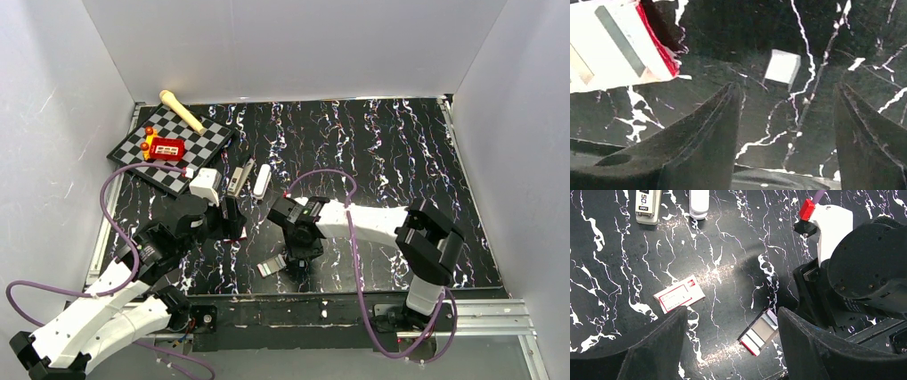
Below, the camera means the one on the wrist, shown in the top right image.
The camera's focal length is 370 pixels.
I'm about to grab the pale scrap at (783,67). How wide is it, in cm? 1.3
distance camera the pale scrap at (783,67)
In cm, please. 16.4
